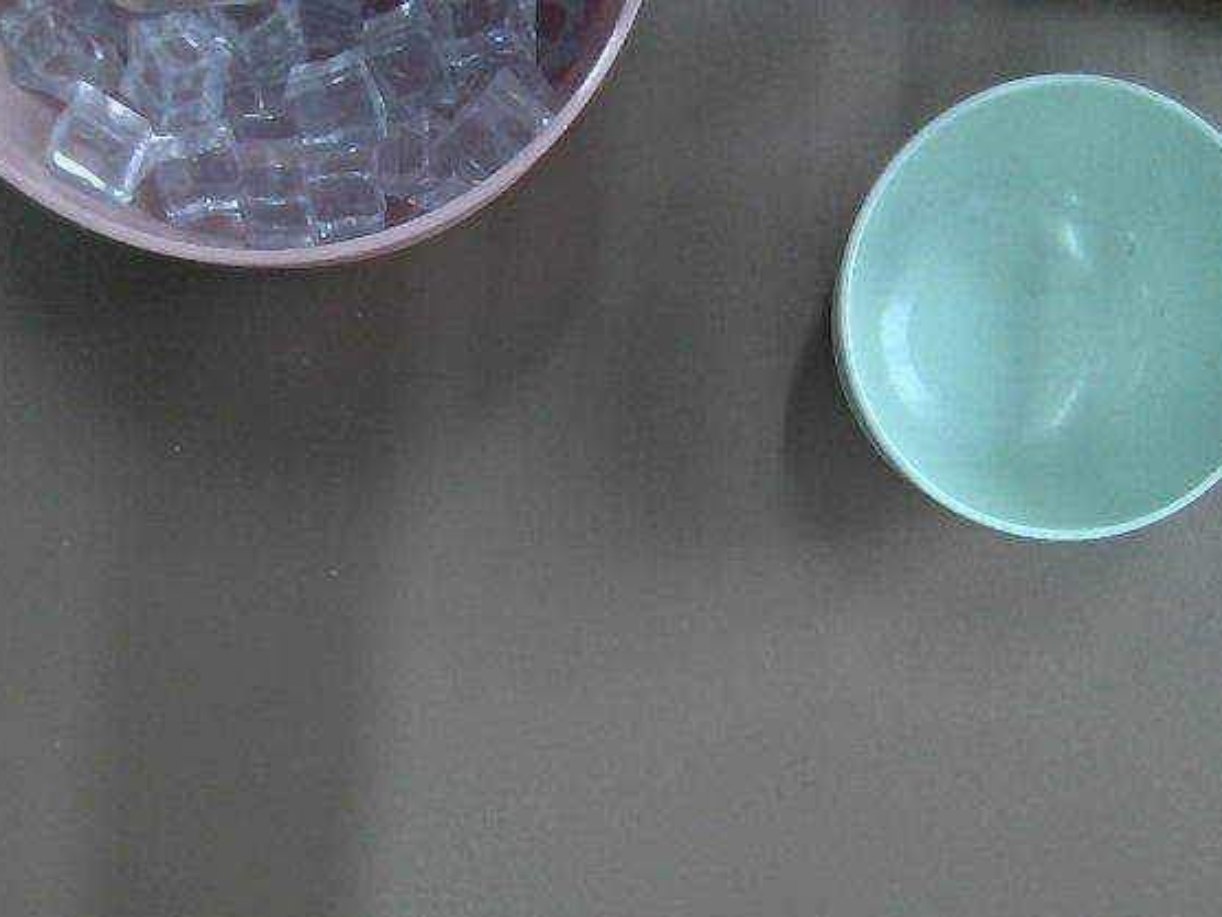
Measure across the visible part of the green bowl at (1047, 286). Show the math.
Physical size ≈ 13.4 cm
Edge pixels: (1043, 78), (1043, 537)
Size in pixels = 537 − 78 = 459 px
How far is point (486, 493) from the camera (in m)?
0.35
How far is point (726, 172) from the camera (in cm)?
34.7
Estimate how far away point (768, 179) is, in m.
0.35
